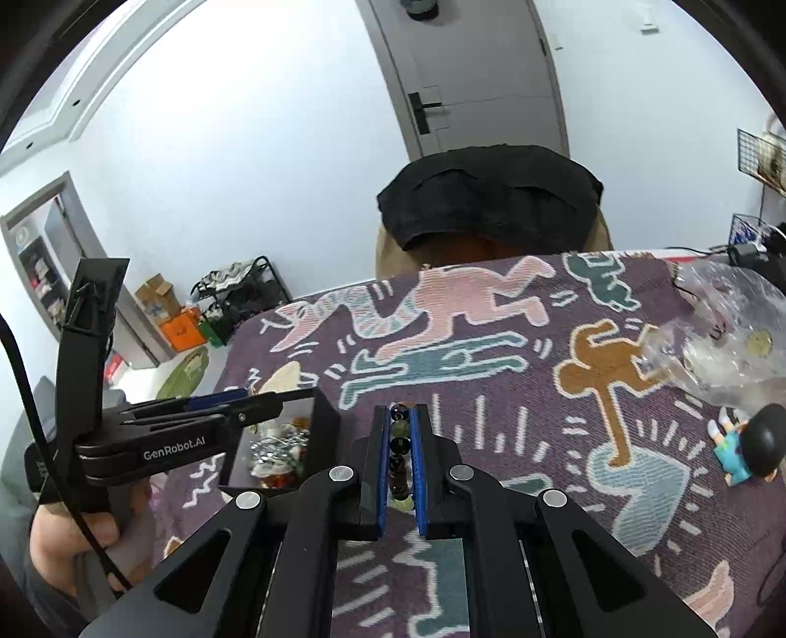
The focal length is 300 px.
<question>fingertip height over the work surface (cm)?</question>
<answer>Roughly 15 cm</answer>
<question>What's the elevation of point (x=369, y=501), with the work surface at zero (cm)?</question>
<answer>Roughly 19 cm</answer>
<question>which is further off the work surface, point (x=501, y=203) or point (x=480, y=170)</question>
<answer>Point (x=480, y=170)</answer>
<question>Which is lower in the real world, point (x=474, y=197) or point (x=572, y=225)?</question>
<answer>Point (x=572, y=225)</answer>
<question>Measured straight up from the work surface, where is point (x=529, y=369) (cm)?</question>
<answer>Roughly 0 cm</answer>
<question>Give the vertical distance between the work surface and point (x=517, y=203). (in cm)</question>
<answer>Roughly 5 cm</answer>
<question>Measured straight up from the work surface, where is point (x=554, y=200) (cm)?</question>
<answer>Roughly 6 cm</answer>
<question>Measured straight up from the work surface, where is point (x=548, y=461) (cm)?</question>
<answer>Roughly 0 cm</answer>
